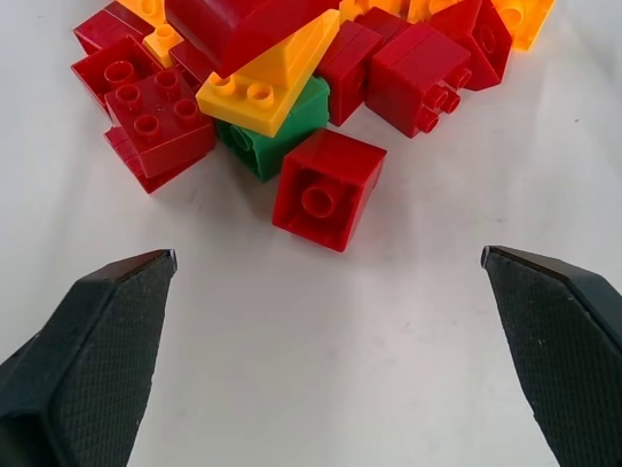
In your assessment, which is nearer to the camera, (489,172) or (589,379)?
(589,379)

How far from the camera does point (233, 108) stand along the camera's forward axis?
5.65 inches

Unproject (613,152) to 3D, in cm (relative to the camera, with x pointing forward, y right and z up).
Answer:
(18.7, 12.7, 3.4)

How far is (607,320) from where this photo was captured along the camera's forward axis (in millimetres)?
66

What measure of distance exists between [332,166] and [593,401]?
0.353 feet

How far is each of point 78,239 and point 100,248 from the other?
11 millimetres

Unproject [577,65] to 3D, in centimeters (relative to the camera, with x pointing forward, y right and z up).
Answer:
(20.7, 12.4, 7.8)

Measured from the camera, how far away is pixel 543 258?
0.284ft

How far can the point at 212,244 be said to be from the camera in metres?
0.177

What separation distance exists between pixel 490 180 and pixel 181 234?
4.98 inches

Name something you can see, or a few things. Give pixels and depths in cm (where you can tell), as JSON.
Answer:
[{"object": "green block", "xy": [276, 133]}, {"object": "yellow brick", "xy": [267, 78], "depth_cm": 14.3}]

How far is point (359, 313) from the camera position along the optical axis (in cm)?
16.4

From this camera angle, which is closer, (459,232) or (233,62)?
(233,62)

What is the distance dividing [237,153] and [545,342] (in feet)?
0.468

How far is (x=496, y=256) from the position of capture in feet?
0.327

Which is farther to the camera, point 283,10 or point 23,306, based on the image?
point 23,306

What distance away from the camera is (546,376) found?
0.257ft

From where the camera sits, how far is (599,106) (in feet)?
0.648
